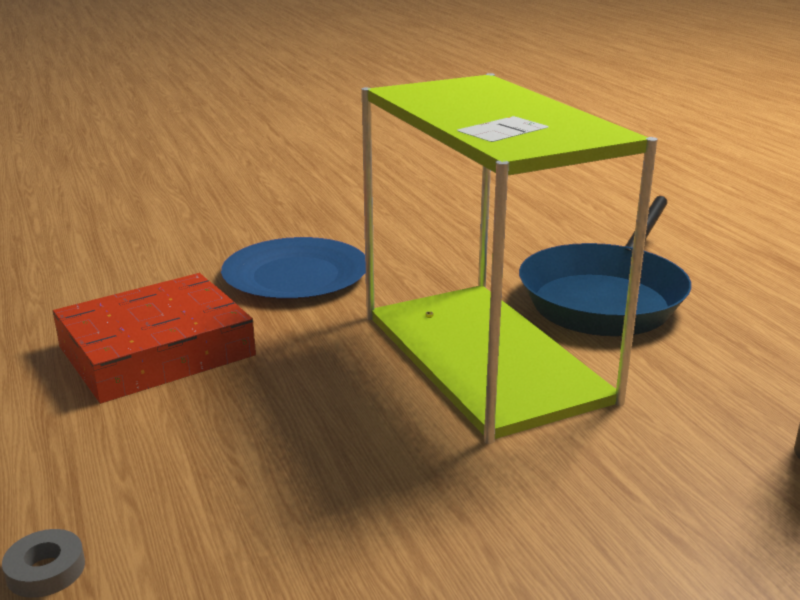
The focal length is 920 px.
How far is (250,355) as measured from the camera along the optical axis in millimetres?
1189

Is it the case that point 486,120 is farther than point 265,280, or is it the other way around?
point 265,280

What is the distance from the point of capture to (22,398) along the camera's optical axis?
1.103 meters

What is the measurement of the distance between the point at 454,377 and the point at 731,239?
2.211 ft

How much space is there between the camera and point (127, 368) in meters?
1.094

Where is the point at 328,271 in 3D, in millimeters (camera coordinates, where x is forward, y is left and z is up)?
(1418, 110, 44)

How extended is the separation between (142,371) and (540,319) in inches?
21.20

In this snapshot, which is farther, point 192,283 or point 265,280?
point 265,280

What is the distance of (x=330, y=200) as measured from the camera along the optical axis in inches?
67.36

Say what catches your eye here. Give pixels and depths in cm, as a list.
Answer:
- pan (603, 284): 137.3 cm
- plate (294, 267): 143.1 cm

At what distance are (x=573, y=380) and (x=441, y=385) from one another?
0.522ft

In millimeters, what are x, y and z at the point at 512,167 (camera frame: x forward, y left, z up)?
(886, -108, 128)

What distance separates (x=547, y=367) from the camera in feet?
3.727

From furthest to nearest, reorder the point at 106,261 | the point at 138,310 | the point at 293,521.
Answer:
the point at 106,261, the point at 138,310, the point at 293,521

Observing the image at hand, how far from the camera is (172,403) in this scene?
1092mm

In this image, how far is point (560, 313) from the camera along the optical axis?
1.236 m

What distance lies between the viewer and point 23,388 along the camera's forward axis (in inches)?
44.23

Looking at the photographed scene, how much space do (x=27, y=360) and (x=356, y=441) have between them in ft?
1.536
